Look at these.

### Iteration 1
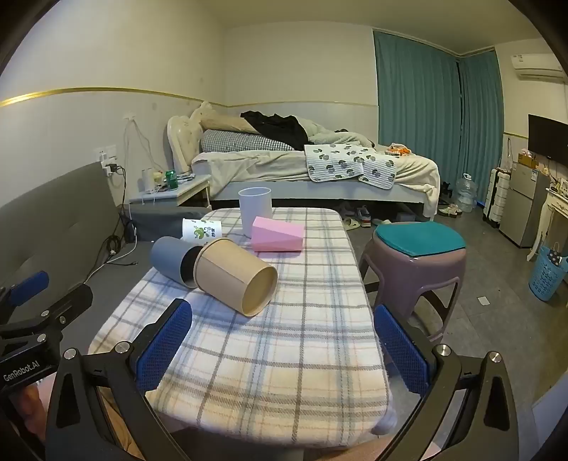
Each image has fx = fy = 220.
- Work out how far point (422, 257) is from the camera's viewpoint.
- around 18.5 inches
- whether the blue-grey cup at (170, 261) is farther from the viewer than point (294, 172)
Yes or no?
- no
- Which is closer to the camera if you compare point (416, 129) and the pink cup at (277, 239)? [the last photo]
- the pink cup at (277, 239)
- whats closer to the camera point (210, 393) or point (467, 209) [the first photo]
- point (210, 393)

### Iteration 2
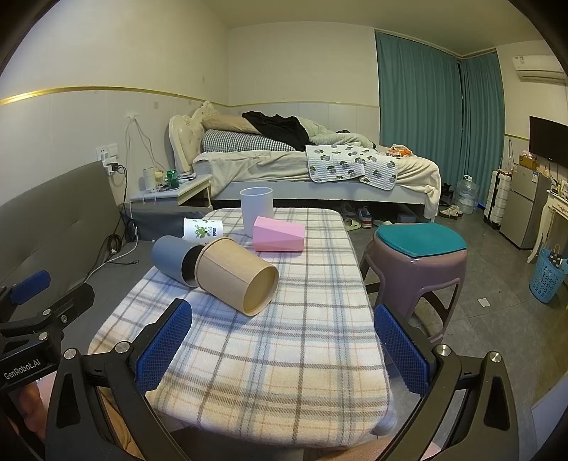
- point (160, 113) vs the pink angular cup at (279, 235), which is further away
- point (160, 113)

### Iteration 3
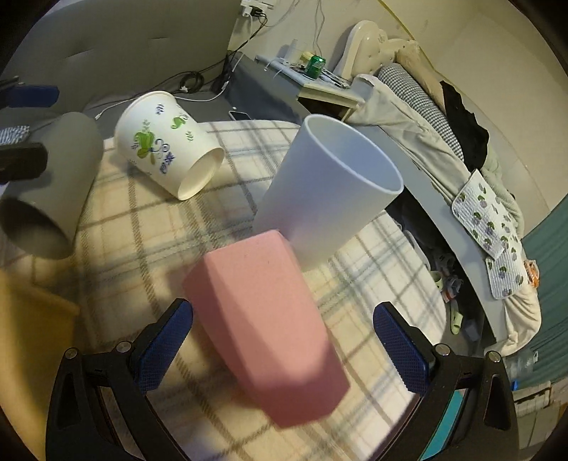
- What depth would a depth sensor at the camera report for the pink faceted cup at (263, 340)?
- around 3.3 inches
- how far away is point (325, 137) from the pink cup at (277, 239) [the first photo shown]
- around 66.9 inches
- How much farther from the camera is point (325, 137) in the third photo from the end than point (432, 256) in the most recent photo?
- 25.2 inches
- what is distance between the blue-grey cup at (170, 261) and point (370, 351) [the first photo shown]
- around 12.1 inches
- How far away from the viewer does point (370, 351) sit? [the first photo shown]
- around 8.5 inches
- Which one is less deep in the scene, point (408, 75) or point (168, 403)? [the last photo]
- point (168, 403)
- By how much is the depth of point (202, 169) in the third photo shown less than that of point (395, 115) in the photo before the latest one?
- 89.9 inches
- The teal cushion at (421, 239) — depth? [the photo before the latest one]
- around 21.3 inches
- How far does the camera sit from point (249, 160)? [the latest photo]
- around 9.0 inches
